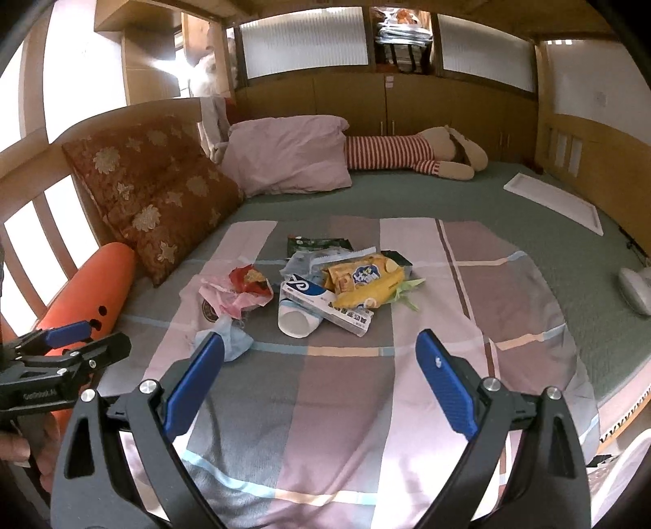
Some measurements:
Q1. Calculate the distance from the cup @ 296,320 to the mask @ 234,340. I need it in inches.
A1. About 3.6 inches

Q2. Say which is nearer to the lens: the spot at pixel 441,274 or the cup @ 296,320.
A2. The cup @ 296,320

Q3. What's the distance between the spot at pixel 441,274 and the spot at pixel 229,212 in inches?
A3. About 24.1 inches

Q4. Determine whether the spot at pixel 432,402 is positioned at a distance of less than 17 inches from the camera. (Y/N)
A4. Y

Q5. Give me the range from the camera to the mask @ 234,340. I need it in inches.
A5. About 12.6 inches

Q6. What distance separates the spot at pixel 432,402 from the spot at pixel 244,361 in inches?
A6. About 10.2 inches

